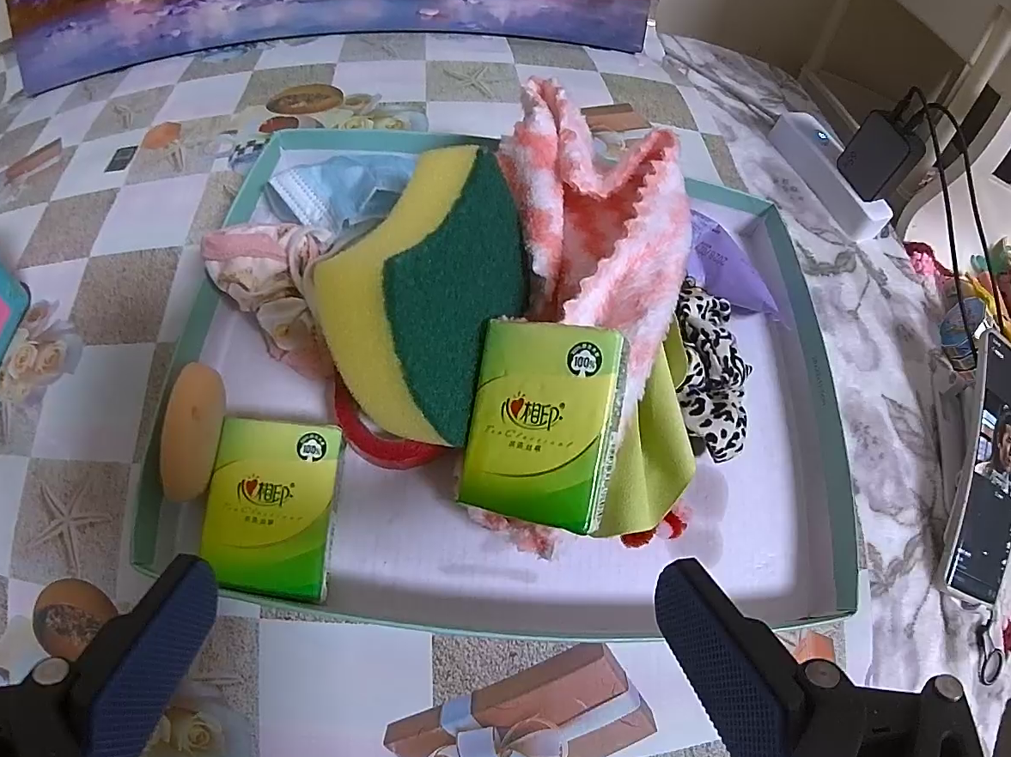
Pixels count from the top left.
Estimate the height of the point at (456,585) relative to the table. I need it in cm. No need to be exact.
Approximately 0 centimeters.
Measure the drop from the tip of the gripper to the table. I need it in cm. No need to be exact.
Approximately 7 centimeters.
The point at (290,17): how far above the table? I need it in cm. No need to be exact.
Approximately 2 centimeters.
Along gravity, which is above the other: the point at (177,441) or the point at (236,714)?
The point at (177,441).
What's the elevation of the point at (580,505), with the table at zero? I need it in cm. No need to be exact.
Approximately 5 centimeters.
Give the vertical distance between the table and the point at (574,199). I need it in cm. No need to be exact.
Approximately 6 centimeters.
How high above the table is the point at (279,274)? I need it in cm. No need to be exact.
Approximately 3 centimeters.
